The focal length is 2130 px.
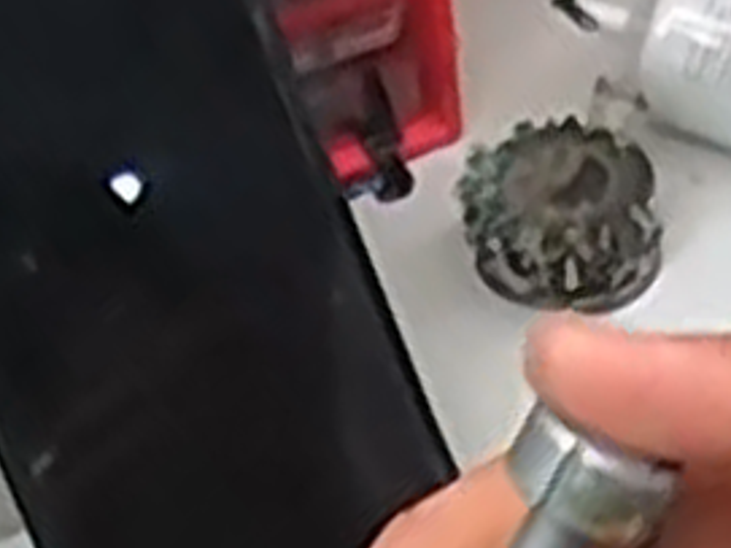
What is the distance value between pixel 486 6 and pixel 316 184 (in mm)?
157

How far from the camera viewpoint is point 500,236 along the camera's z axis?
44.6 centimetres

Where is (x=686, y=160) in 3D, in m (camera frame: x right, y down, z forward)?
(0.073, -0.026, 0.483)

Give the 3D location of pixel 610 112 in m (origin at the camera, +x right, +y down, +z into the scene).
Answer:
(0.054, -0.035, 0.462)

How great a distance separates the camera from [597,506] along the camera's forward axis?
0.220m

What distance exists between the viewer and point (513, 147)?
462 mm

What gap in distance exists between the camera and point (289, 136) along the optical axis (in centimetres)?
39.8

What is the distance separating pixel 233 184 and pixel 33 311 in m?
0.043

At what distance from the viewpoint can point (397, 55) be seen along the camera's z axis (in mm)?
486

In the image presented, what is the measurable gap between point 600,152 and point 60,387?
135 mm

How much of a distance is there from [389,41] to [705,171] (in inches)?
3.04

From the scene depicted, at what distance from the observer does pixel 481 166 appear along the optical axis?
18.04 inches

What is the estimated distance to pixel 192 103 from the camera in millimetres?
395

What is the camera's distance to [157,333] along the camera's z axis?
0.394m

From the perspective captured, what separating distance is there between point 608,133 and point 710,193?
1.23 inches

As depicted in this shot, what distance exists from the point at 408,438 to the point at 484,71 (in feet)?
0.509

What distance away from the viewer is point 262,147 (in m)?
0.397

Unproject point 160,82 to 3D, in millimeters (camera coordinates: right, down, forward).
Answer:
(-38, -35, 394)
